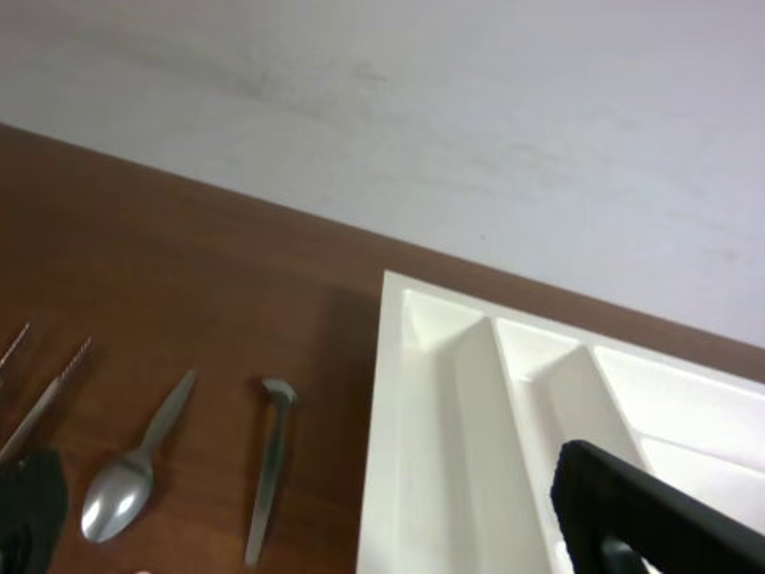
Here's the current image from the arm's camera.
- does the gripper need to shift left to line up with the spoon seen at 123,483
A: Yes
B: No
- A
- How far should the fingers shift up or down, in the wrist frame, to be in line with the spoon seen at 123,483?
A: up 5.1 in
B: down 5.1 in
- B
- how far till the fingertips are even with the spoon seen at 123,483
A: 2.5 in
B: 4.6 in
- B
